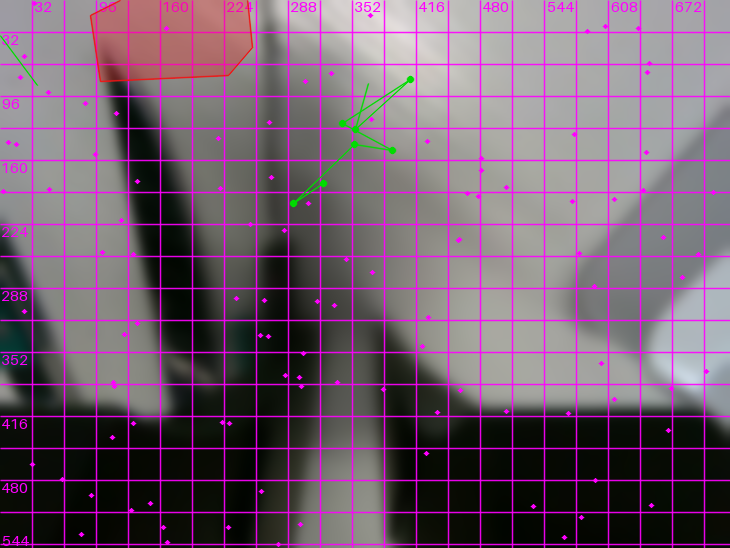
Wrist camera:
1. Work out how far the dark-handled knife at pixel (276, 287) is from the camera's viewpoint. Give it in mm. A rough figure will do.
Close to 140 millimetres.
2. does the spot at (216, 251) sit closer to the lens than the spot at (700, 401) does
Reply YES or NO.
YES.
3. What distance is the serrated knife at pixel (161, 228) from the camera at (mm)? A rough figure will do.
Looks like 128 millimetres.
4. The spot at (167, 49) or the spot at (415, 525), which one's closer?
The spot at (415, 525) is nearer.
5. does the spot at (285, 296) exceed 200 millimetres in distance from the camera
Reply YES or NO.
NO.
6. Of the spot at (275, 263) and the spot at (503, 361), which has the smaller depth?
That's the spot at (275, 263).
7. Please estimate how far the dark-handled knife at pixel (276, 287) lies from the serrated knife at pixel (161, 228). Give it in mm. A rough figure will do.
Approximately 37 millimetres.
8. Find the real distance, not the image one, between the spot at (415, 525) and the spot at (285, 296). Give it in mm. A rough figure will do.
Estimated: 87 millimetres.
